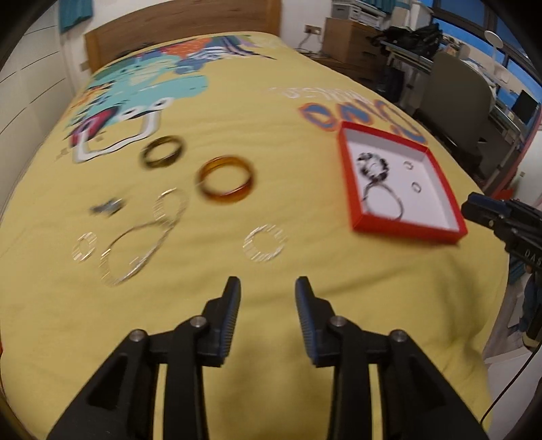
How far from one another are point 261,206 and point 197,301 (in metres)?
0.13

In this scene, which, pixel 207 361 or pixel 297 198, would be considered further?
pixel 297 198

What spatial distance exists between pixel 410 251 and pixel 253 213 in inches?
8.24

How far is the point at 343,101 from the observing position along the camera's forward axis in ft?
1.44

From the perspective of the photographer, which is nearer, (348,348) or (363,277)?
(348,348)

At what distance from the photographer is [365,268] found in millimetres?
210

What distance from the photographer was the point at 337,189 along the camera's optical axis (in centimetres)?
27.0

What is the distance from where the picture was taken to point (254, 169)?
27.9 centimetres

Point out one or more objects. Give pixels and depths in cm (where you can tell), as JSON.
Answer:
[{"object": "amber bangle", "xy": [225, 182]}, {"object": "bed", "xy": [271, 101], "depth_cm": 39.9}]

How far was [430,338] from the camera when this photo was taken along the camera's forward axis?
15.8cm

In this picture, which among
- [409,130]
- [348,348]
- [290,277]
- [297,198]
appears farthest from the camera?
[409,130]

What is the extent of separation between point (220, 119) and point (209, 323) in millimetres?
365

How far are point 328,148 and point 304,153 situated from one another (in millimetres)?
49

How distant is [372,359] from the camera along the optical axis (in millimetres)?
65

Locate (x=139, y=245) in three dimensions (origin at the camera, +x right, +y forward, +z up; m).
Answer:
(-0.155, 0.216, -0.021)

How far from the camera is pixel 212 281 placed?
200mm

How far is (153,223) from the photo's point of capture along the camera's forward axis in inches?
9.07

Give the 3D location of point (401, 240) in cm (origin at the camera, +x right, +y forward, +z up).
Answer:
(17.5, 23.4, -1.6)
